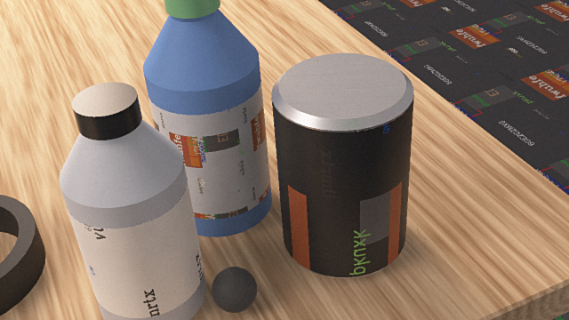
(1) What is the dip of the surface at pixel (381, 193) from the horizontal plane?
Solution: ~90°
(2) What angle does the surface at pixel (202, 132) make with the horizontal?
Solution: ~90°
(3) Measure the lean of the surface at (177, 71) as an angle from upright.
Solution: ~34°
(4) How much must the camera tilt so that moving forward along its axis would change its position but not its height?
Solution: ~37°
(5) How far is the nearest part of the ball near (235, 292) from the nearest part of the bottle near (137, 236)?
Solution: ~0.7 cm
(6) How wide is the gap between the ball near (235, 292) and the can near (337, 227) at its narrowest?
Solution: ~3.1 cm
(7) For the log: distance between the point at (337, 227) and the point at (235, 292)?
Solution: ~6.5 cm
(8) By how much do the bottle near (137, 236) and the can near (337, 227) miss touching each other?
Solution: ~5.1 cm
